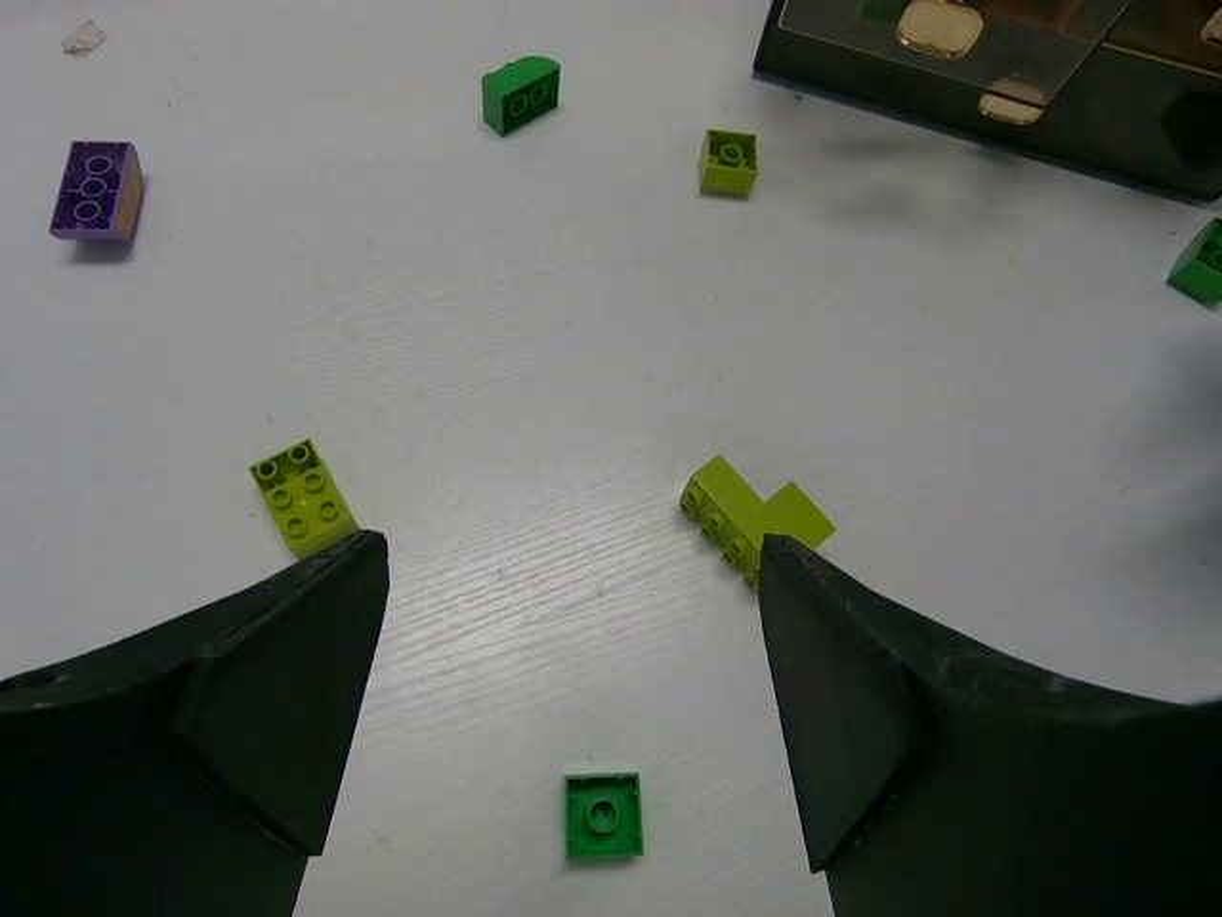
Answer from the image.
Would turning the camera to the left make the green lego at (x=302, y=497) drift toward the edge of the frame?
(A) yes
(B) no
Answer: B
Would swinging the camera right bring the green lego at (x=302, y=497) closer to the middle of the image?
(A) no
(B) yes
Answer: A
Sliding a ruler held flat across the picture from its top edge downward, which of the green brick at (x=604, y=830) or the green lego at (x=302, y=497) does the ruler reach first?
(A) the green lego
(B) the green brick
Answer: A
